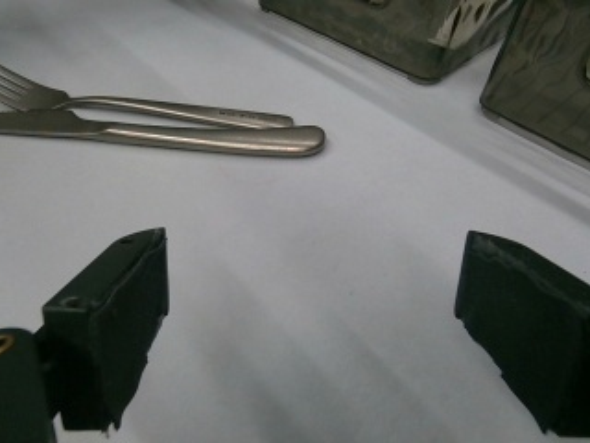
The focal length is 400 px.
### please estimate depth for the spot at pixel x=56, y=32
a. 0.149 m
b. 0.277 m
b

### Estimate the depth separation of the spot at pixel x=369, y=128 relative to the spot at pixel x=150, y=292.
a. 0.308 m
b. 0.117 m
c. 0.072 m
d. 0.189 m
b

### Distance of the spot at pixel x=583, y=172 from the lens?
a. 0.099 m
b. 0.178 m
b

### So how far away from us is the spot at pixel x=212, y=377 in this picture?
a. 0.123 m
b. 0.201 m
a

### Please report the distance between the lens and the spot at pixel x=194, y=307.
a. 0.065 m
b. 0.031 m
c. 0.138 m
c

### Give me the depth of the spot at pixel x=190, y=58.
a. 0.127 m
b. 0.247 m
b

